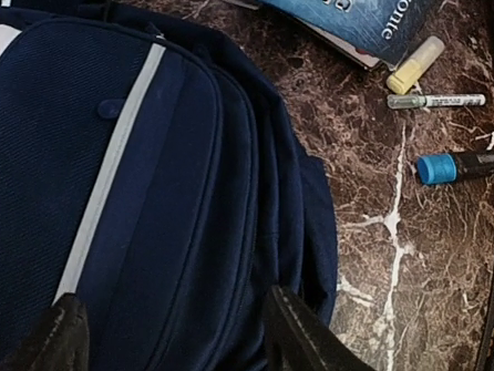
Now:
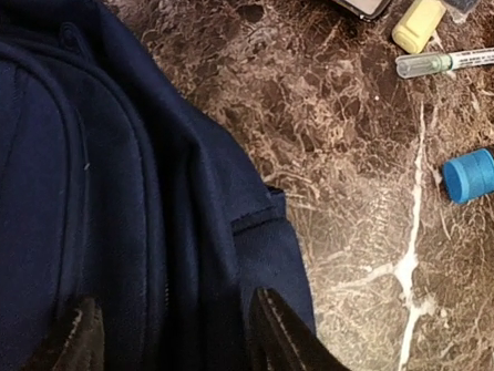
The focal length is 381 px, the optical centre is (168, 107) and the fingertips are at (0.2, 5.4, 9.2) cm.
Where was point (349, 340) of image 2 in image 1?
[355, 261]
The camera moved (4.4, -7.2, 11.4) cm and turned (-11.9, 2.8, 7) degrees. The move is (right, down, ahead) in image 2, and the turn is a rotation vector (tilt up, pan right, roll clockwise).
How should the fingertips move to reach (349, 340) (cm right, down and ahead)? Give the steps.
Match in image 1: (355, 261)
Lens distortion: too large to triangulate
Depth ≈ 14.9 cm
Right of the camera ≈ 8.9 cm
Down from the camera ≈ 11.5 cm
From the fingertips = (right, down, depth) - fingertips = (8.9, 11.5, 14.9) - (0.2, 5.4, 9.2) = (8.7, 6.1, 5.7) cm
Between the fingers? no
